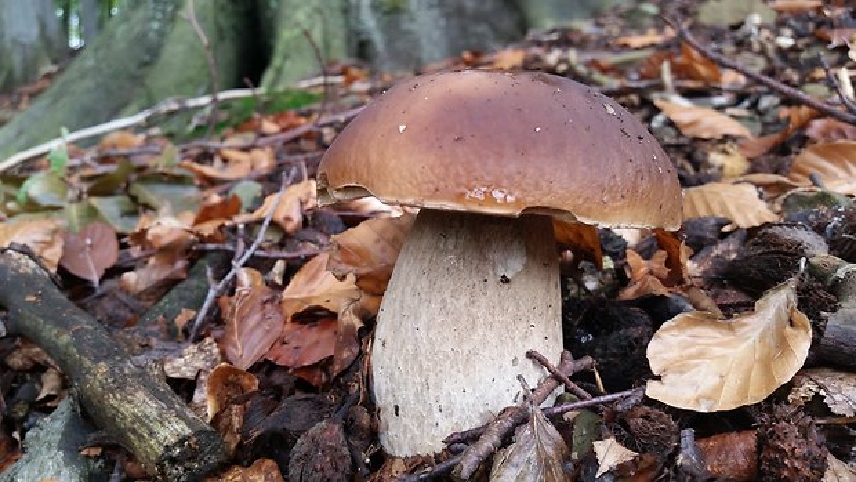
What is the longest dimension of the mushroom stem located at column 463, row 325? Roughly is fine. -> It comes to about 10 centimeters.
The dry brown leaf located at column 729, row 354 and the twig located at column 236, row 265: which one is nearer to the camera? -> The dry brown leaf, it seems.
Not the length, the width: how wide is the mushroom located at column 486, row 231? Roughly is fine. -> Somewhere near 13 centimeters.
